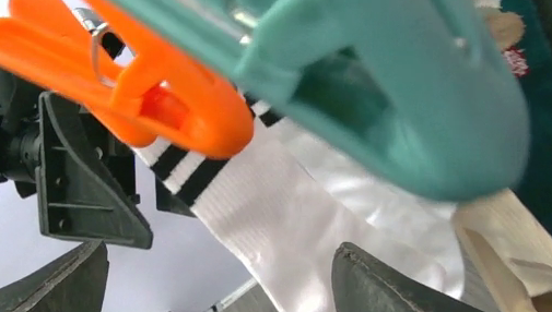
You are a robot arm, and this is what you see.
[request] Taking depth into account, what's the distance between the spot at pixel column 27, row 227 and the spot at pixel column 172, row 270? Report lengths in centimetres. Reply in plain English.
[reply] It comes to 25.2 centimeters.
[request] Say the depth of the spot at pixel column 377, row 307. Report lengths in centimetres. Reply in plain English.
[reply] 10.6 centimeters, roughly.
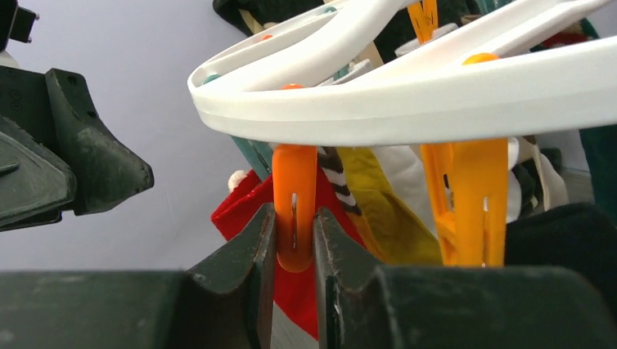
[request] Taking depth into account, what's the distance between the spot at pixel column 145, row 114 and the spot at pixel column 149, row 218? Report lengths in centimetres. Reply in plain English.
[reply] It comes to 20.2 centimeters.
[request] Say the depth of the spot at pixel column 548, row 87. Report lengths in centimetres. Reply in plain English.
[reply] 7.8 centimeters, roughly.
